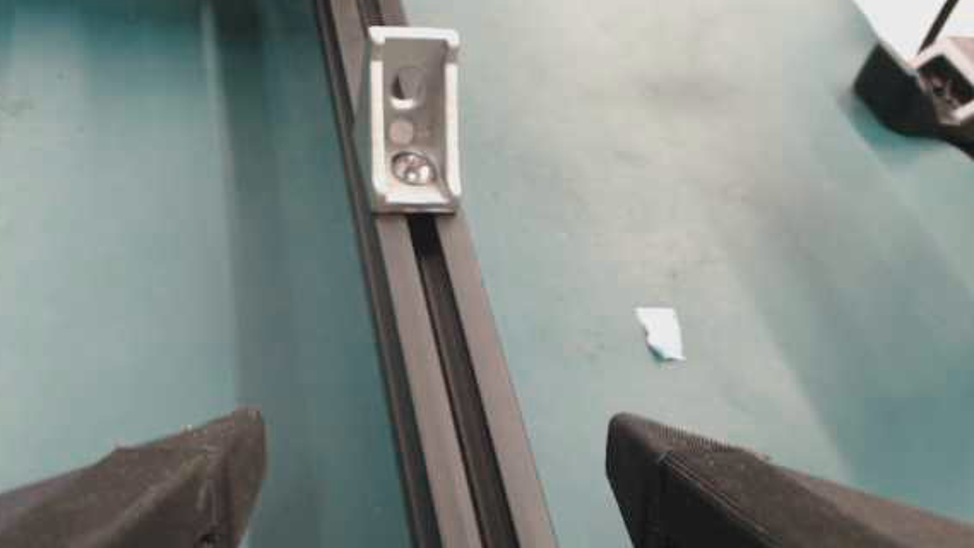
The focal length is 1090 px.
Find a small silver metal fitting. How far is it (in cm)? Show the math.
Position in the image: (409, 148)
Edges: (408, 28), (408, 211)
Apparent span = 211 - 28 = 183 px
True span ≈ 3.7 cm
Depth = focal length * true span / apparent span = 1090 * 3.7 / 183 = 22.0 cm
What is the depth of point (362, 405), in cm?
23.8
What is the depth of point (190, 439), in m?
0.15
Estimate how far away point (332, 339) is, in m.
0.25
